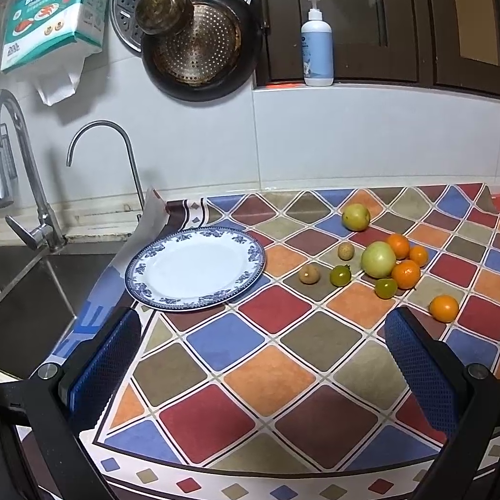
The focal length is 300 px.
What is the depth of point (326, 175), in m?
0.58
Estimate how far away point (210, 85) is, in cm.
48.0
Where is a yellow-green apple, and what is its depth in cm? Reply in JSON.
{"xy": [356, 217], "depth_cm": 48.5}
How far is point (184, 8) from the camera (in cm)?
37.9
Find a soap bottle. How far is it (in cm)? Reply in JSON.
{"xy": [317, 45], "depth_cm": 46.9}
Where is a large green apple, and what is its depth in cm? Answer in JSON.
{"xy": [378, 259], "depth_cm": 36.8}
